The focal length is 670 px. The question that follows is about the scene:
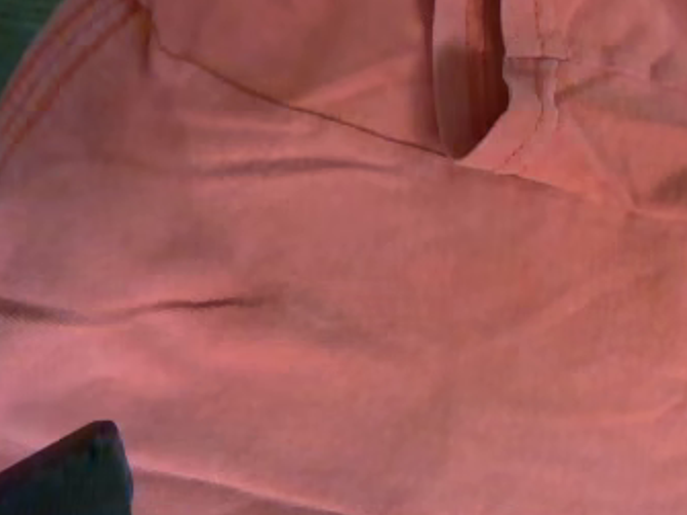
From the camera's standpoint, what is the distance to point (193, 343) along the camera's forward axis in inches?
6.86

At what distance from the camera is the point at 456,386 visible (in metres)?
0.18

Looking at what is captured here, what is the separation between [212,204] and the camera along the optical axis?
0.570 feet

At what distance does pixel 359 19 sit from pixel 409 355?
0.09m

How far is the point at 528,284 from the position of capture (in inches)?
7.00

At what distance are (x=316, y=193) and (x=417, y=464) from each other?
7.6 cm

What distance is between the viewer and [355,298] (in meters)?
0.18

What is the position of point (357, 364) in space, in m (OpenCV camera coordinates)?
(0.004, 0.027, 0.176)

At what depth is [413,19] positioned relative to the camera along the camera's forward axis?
0.573 feet

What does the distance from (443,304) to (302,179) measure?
0.05 meters

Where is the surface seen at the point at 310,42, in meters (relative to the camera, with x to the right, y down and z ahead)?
(-0.008, -0.056, 0.174)

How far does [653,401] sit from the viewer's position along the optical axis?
7.09 inches

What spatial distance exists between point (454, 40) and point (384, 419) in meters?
0.10

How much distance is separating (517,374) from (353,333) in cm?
4.6

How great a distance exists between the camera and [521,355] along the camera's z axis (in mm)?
178

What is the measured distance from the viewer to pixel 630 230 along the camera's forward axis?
0.18m

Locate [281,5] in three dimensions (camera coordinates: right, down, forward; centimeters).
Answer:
(-1.6, -6.5, 17.3)

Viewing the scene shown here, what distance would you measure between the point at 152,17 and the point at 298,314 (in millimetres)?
83
